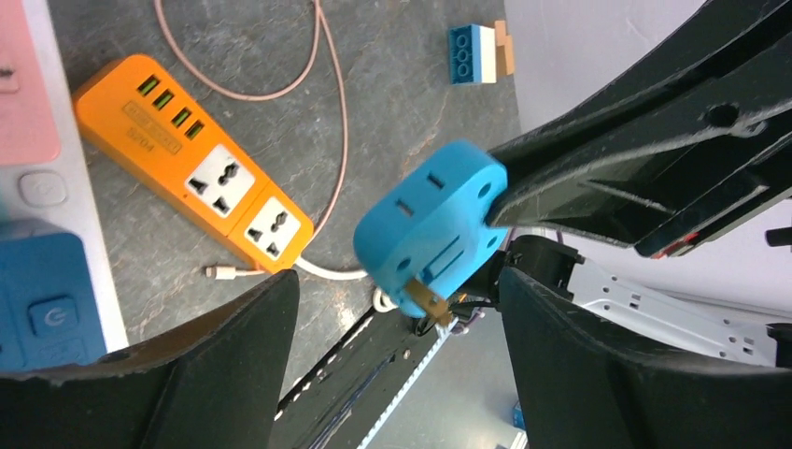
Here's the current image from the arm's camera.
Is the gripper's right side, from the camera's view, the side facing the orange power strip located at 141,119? no
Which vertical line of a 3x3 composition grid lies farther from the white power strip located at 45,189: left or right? right
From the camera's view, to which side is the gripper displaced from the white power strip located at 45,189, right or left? right
